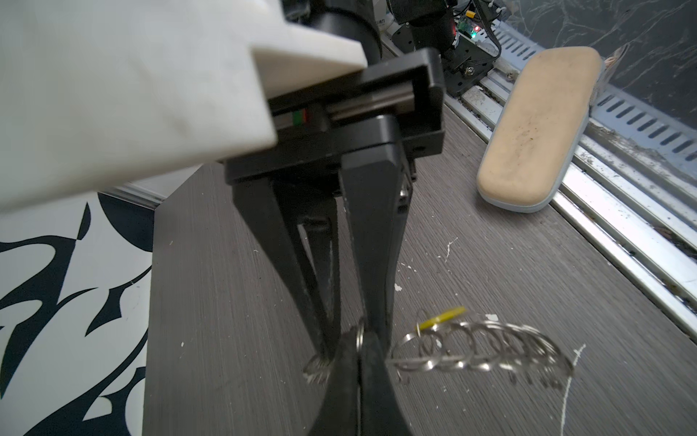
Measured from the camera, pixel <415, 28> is 35 centimetres away.
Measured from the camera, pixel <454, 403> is 24 centimetres away.
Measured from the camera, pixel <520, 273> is 26 centimetres away.
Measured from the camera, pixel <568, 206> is 26 centimetres away.
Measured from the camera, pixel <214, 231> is 52 centimetres away.
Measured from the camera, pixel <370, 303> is 9 centimetres away.
